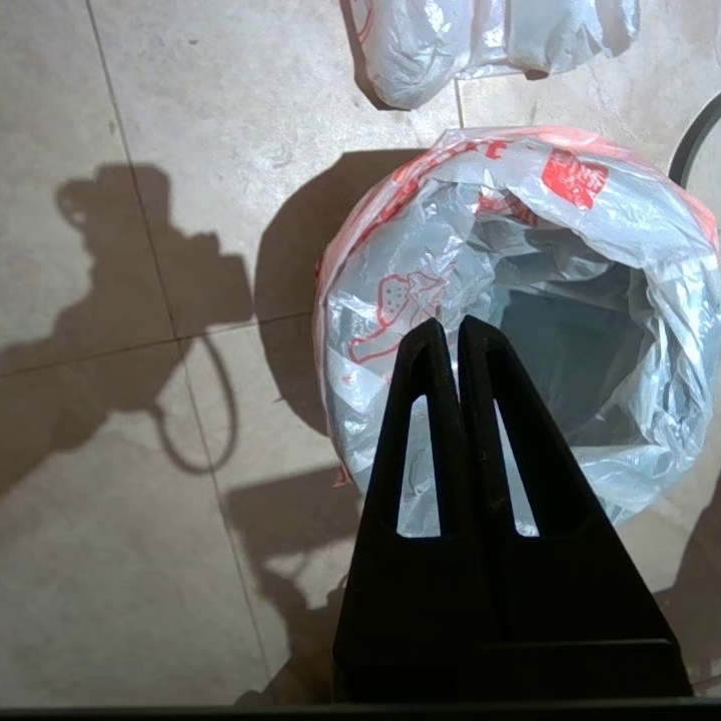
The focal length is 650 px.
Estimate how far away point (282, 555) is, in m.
0.71
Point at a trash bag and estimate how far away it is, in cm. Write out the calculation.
Pixel: (431, 41)
Edges: (363, 54), (617, 54)
Span in the image = 617 − 363 = 254 px
Actual span ≈ 21.3 cm
Distance from the camera = focal length × actual span / span in the image = 650 × 21.3 / 254 = 54.5 cm
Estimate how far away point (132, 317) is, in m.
0.62
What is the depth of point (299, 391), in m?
0.67
